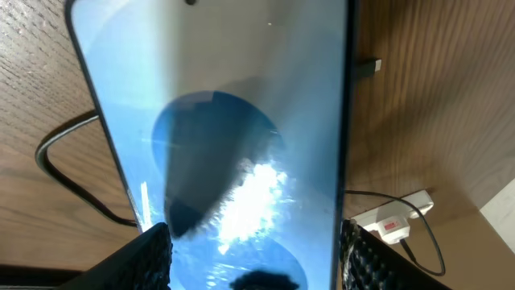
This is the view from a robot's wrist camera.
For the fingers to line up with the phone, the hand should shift 1 cm to the left.
